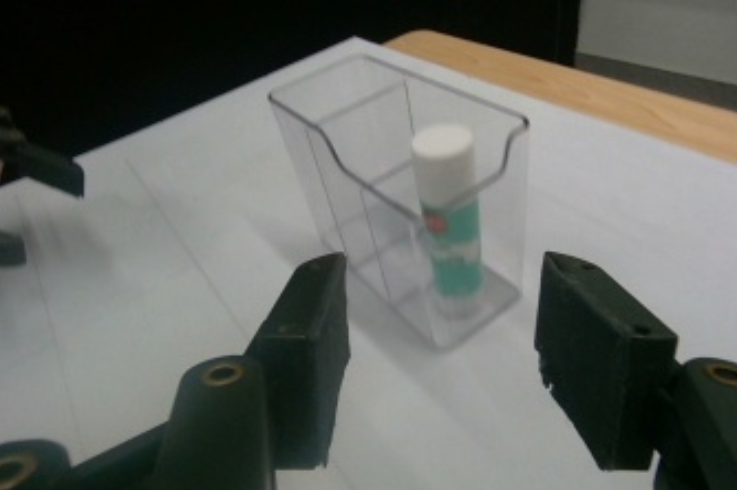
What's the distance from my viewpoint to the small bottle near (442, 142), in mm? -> Approx. 219 millimetres
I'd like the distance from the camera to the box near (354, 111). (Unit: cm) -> Approx. 23.6 centimetres
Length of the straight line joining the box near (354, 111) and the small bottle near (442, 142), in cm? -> Approx. 4.9 centimetres
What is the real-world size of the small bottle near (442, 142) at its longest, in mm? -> Approx. 90 millimetres
